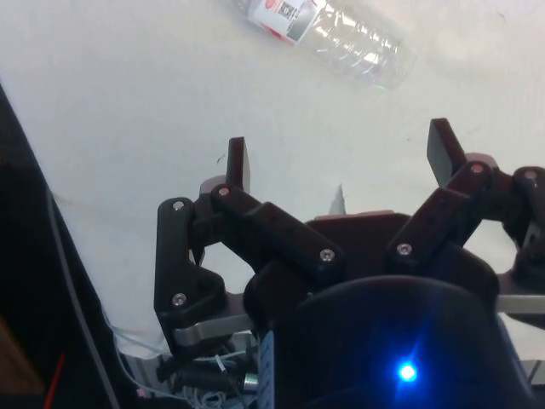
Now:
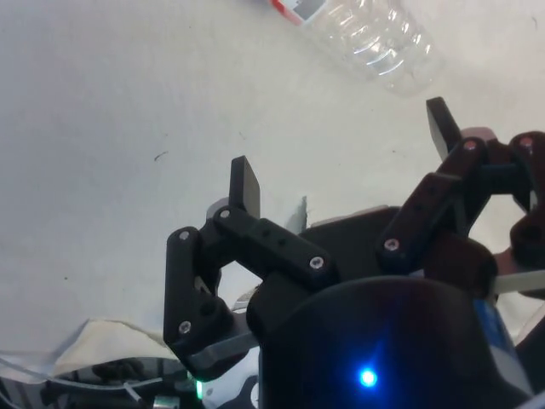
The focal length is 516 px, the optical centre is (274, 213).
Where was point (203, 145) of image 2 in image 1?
[252, 146]
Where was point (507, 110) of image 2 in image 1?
[502, 93]
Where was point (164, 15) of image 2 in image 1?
[210, 52]
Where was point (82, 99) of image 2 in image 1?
[162, 119]
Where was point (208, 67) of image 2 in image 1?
[245, 86]
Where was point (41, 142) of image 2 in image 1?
[138, 154]
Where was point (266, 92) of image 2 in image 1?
[292, 100]
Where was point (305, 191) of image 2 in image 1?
[339, 179]
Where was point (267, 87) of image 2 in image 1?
[292, 96]
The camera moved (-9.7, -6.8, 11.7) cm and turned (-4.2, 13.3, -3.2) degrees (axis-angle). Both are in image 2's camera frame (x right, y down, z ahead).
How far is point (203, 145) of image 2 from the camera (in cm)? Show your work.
Match in image 1: (252, 146)
Lens distortion: small
Corrected for the turn = (252, 146) rotated by (4.2, -13.3, 3.2) degrees = (133, 99)
Parallax in x = 133 − 203 = -70 px
Pixels from centre = 133 − 274 = -141 px
Depth = (focal length × move right − pixels from centre × move ahead) / parallax = (516 × (-9.7) − (-141) × 11.7) / (-70) = (-5005.2 − (-1649.7)) / (-70) = -3355.5 / (-70) = 47.9 cm
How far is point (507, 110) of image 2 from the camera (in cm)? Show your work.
Match in image 1: (502, 93)
Lens distortion: small
Corrected for the turn = (502, 93) rotated by (4.2, -13.3, 3.2) degrees = (380, 72)
Parallax in x = 380 − 507 = -127 px
Pixels from centre = 380 − 274 = 106 px
Depth = (focal length × move right − pixels from centre × move ahead) / parallax = (516 × (-9.7) − 106 × 11.7) / (-127) = (-5005.2 − 1240.2) / (-127) = -6245.4 / (-127) = 49.2 cm
